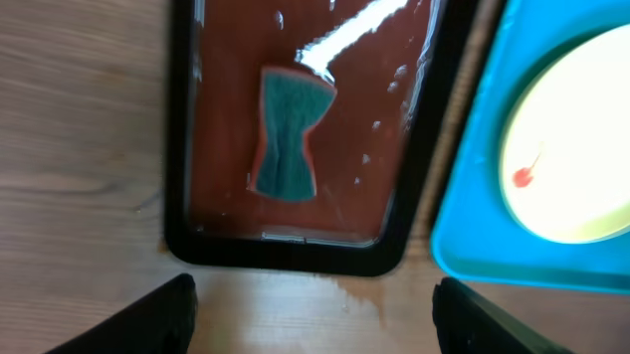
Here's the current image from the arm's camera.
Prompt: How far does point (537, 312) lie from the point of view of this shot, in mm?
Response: The camera is 359 millimeters from point (537, 312).

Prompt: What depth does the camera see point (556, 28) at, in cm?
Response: Its depth is about 24.9 centimeters.

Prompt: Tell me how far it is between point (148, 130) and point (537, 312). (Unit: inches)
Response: 17.2 inches or so.

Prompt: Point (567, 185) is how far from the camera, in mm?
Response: Depth: 298 millimeters.

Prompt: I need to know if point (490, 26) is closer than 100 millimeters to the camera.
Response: No.

